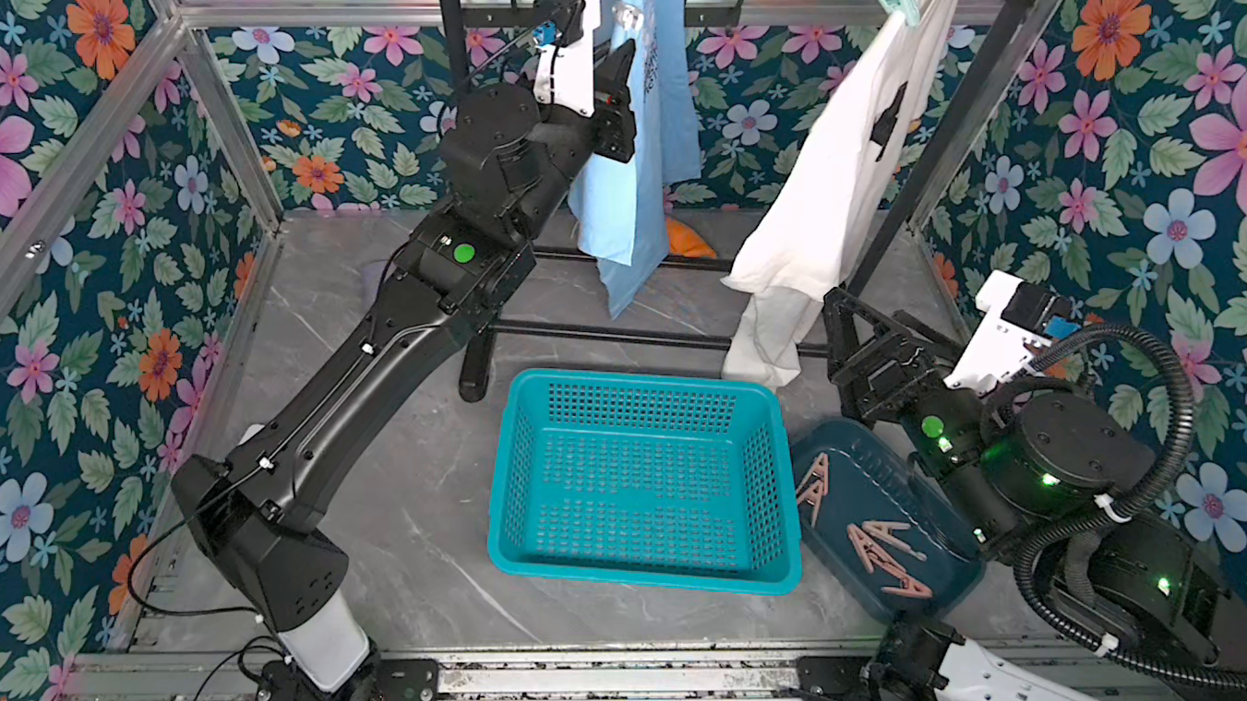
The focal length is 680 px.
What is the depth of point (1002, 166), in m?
1.041
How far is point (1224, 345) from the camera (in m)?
0.703
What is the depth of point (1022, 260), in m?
1.009
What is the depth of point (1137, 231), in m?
0.802
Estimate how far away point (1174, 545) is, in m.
0.421
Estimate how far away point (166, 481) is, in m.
0.958
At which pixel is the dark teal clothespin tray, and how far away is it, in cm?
(864, 502), 89.0 cm
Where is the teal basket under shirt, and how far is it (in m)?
(686, 491), 0.902 m
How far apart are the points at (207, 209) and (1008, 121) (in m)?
1.252
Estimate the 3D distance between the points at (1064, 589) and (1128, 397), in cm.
56.4
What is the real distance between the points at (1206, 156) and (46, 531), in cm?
132.1
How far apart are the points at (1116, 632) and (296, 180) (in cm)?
120.7
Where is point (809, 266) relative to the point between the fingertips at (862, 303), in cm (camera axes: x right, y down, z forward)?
0.7, -3.5, 14.4
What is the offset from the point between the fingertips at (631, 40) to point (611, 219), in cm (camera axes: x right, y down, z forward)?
-1.3, 15.1, 6.6
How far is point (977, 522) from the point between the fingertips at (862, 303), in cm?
19.2
